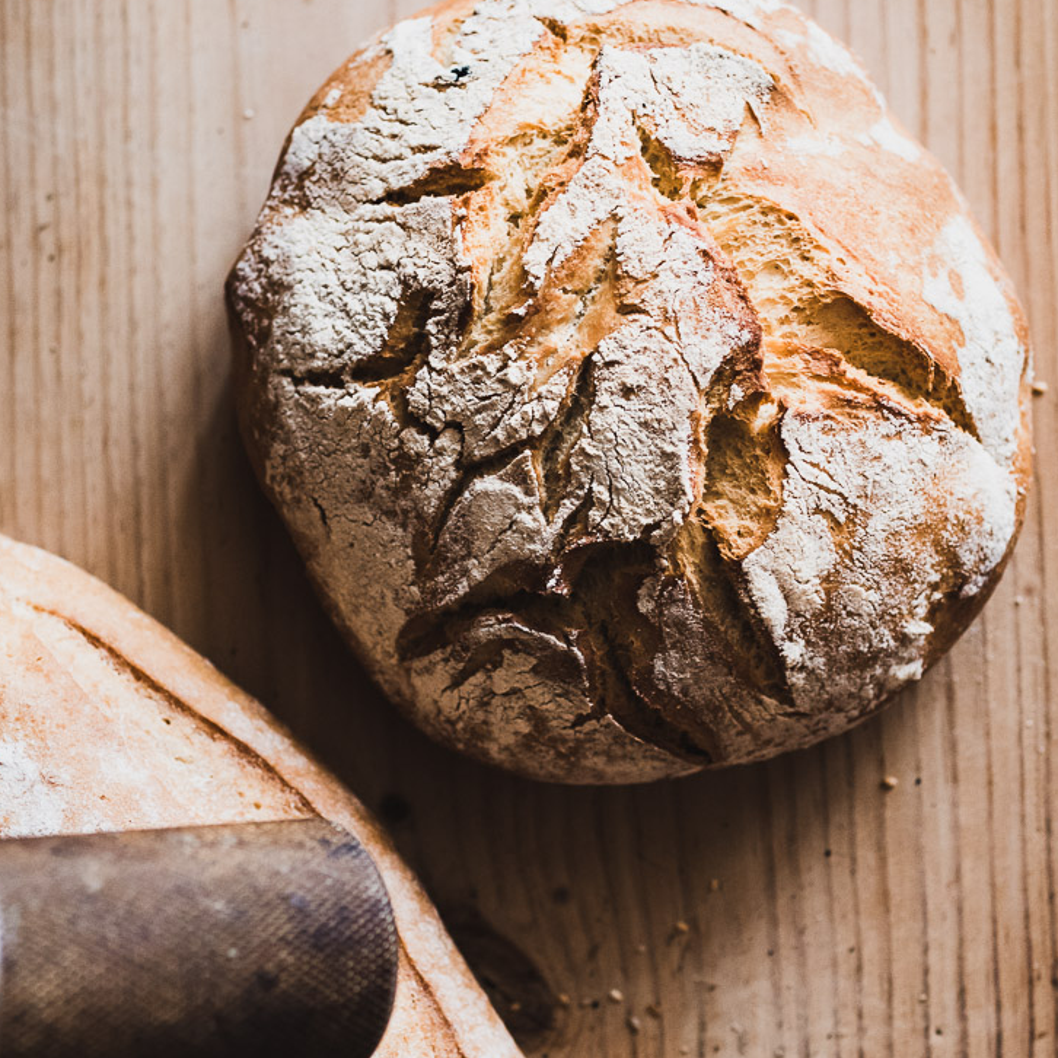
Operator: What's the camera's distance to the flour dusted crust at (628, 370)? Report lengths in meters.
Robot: The flour dusted crust at (628, 370) sits about 0.460 meters away.
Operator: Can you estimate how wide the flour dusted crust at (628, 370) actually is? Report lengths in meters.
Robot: Just about 0.191 meters.
